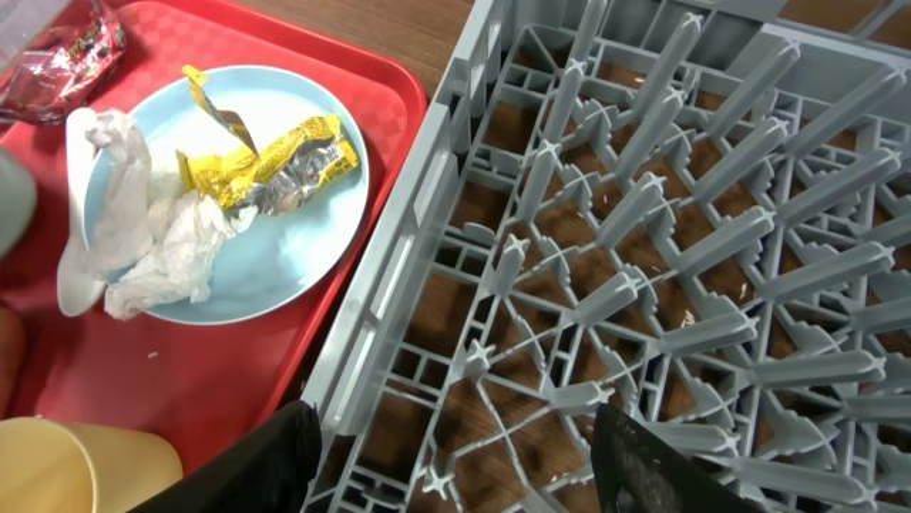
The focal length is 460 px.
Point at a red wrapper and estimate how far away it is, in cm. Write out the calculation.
Position in the image: (59, 57)
Endpoints: (32, 42), (88, 98)
Span in the image = √((88 − 32)² + (98 − 42)²) = 79 px
Real span ≈ 5.6 cm
Distance from the camera = focal length × real span ÷ span in the image = 460 × 5.6 ÷ 79 = 32.6 cm
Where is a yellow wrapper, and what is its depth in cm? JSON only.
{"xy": [271, 163], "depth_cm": 28.5}
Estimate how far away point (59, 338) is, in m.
0.284
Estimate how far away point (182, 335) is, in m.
0.284
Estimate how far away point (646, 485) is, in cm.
6.9
